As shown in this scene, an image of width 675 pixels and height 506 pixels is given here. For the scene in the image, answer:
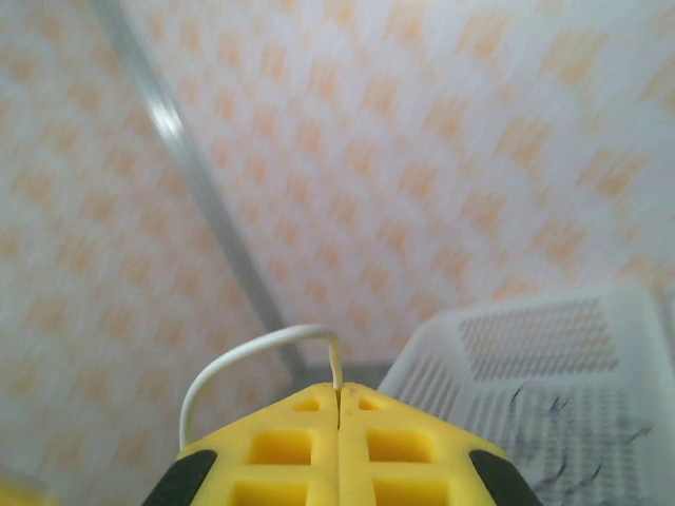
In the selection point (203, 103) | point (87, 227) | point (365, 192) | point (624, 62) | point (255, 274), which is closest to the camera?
point (624, 62)

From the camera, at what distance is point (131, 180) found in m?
0.730

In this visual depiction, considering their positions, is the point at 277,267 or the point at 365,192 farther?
the point at 277,267

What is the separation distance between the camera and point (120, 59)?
76.0cm

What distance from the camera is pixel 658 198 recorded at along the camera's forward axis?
1.344 ft

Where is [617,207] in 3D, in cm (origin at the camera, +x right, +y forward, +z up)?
(29.2, 43.3, 4.5)

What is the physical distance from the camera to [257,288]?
0.849 metres

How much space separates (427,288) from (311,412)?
0.561 meters

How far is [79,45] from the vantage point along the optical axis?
2.336 ft

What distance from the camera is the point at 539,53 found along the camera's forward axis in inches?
16.44

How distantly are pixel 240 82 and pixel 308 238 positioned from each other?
0.920 feet

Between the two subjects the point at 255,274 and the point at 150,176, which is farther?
the point at 255,274

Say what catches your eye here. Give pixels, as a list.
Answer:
- white cable [253, 348]

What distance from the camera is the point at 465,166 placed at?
511 mm

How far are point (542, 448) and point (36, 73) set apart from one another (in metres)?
0.879

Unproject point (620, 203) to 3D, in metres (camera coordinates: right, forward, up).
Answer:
(0.294, 0.430, 0.048)

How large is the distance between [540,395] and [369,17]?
0.499 m

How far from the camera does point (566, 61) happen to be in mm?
408
